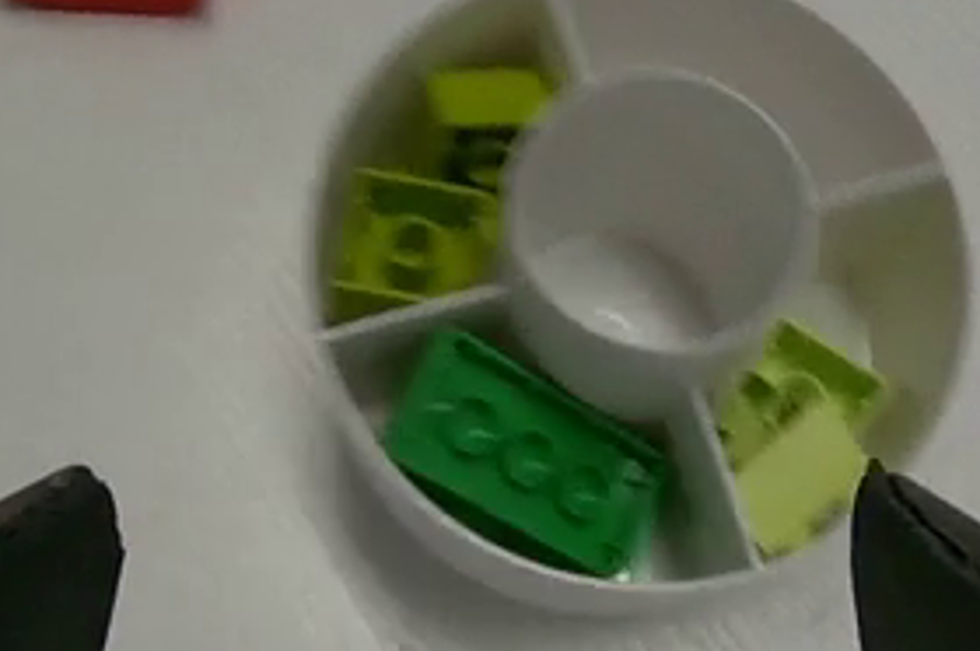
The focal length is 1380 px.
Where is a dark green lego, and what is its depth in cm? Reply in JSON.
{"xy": [523, 442], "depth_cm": 30.8}
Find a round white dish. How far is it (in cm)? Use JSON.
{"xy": [918, 246], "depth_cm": 31.7}
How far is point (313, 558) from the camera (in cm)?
36.8
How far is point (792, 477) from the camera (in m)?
0.308
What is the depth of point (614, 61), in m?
0.331
